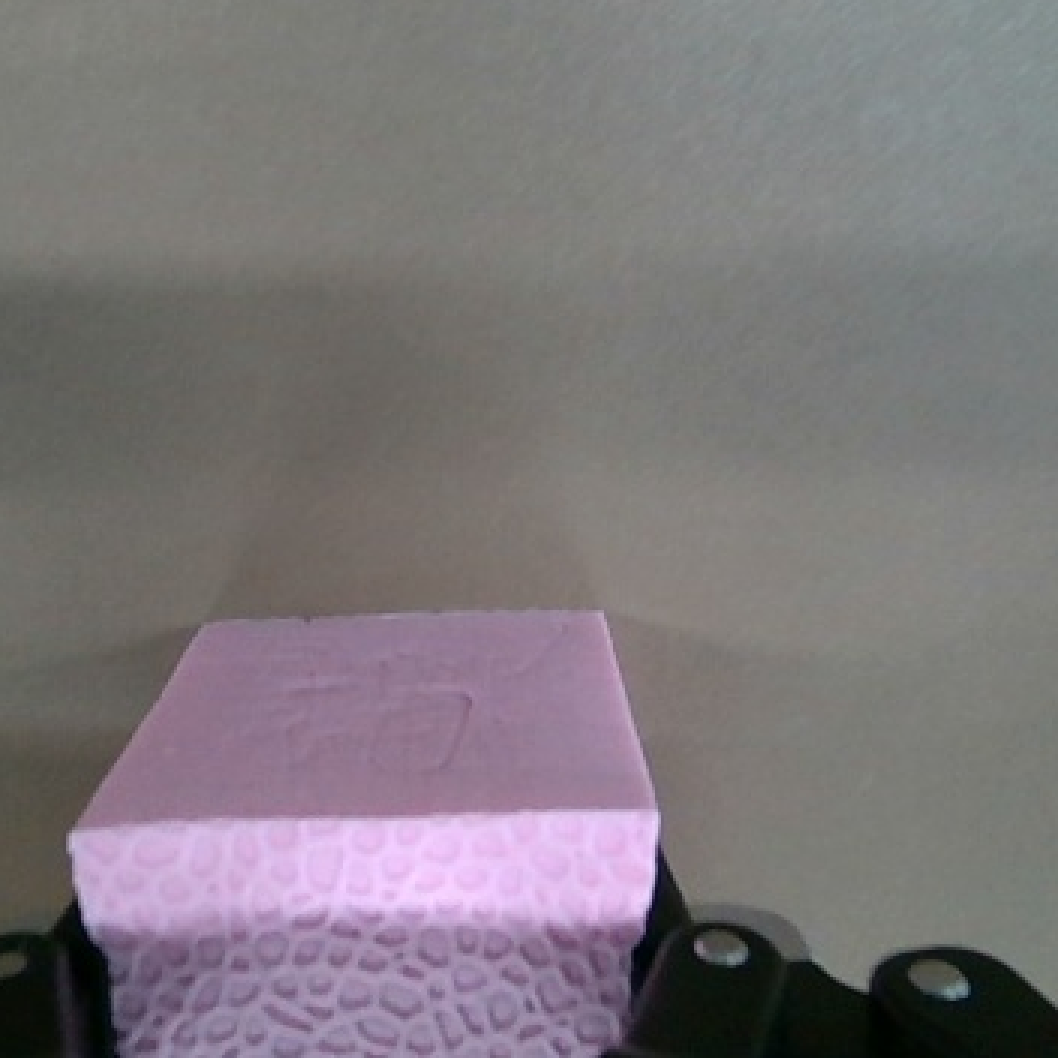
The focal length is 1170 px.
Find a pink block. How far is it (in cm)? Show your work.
Position in the image: (365, 849)
Edge pixels: (76, 873), (653, 873)
Apparent size = 653 - 76 = 577 px
Real size ~ 5.7 cm
Depth = focal length * real size / apparent size = 1170 * 5.7 / 577 = 11.6 cm
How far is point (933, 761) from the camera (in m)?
0.179
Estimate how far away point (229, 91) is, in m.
0.158
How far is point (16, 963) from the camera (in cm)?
11.3
